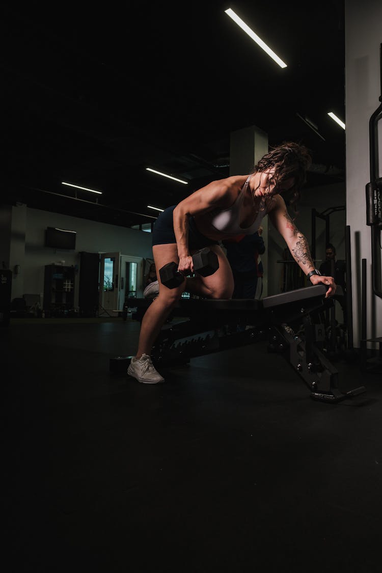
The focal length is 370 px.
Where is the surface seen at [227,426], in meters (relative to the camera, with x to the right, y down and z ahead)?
(0.12, 0.45, 1.17)

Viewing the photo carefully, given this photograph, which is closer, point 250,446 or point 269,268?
point 250,446

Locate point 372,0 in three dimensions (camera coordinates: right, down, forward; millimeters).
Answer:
(1379, -2180, 2787)

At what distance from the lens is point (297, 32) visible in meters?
3.60

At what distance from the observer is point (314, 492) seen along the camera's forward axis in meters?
0.75

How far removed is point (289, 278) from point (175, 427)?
6120 millimetres

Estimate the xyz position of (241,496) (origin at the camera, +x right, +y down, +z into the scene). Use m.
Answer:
(0.10, 0.42, 0.72)

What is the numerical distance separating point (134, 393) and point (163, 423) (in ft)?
1.48

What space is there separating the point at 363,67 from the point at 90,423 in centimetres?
317

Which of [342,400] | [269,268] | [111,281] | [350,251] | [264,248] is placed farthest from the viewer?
[111,281]

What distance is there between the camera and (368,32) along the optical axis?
2816 mm

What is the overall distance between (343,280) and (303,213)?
5.23 meters

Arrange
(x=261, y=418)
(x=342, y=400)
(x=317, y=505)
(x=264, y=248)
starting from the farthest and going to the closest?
(x=264, y=248) → (x=342, y=400) → (x=261, y=418) → (x=317, y=505)

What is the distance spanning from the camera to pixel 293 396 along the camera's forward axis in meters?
1.61

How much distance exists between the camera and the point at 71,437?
105 cm

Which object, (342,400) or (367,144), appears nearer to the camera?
(342,400)

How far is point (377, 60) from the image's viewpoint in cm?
276

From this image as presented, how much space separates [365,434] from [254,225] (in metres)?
1.00

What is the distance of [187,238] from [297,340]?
2.07ft

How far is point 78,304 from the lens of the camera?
10562mm

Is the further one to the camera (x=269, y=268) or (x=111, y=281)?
(x=111, y=281)

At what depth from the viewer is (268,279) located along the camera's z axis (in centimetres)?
818

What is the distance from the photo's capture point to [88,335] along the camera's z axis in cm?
457
